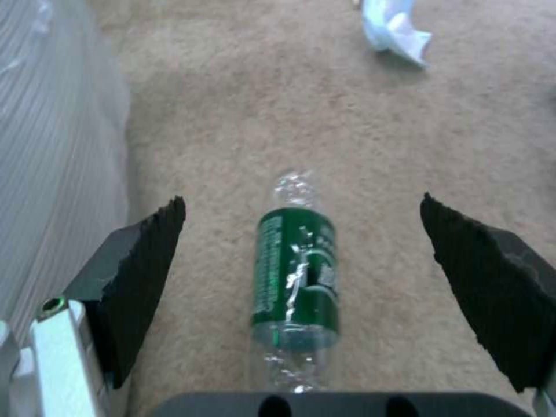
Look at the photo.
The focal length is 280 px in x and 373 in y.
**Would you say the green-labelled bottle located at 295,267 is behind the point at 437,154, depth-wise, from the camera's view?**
no

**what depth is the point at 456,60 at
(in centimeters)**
37.0 cm

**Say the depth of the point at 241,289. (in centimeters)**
23.3 cm

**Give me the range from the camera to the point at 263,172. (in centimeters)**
29.4 cm

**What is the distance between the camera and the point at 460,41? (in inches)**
15.5 in

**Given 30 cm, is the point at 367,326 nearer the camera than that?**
yes

